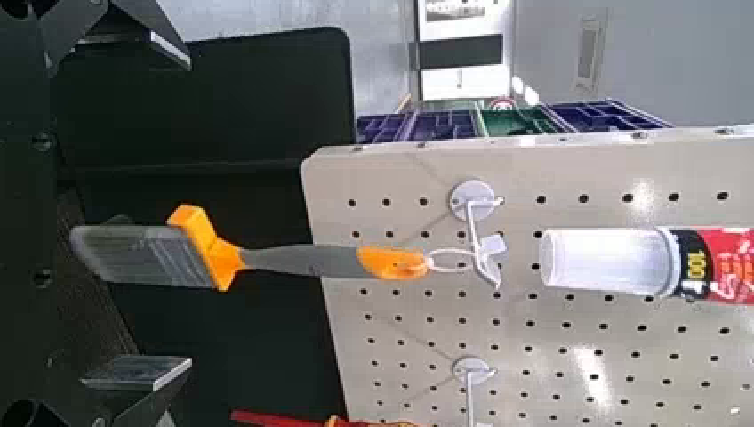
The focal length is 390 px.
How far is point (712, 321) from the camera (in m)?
0.302
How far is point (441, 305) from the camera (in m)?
0.342
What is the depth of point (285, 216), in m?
0.351
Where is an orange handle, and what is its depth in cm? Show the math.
Pixel: (393, 264)
Endpoints: (360, 259), (427, 269)
Span in the image = √((427 - 360)² + (269 - 259)²) = 68 px
Actual span ≈ 4.1 cm
Depth = focal length · actual span / span in the image = 390 · 4.1 / 68 = 23.5 cm
